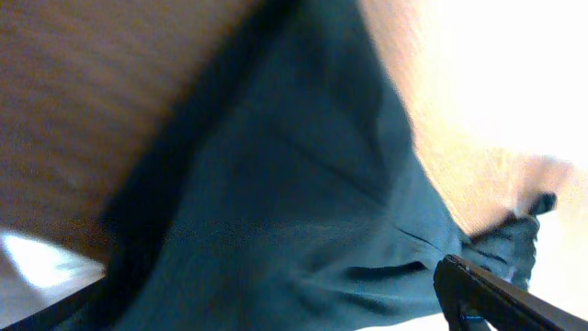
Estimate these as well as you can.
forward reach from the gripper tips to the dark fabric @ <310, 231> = 35mm
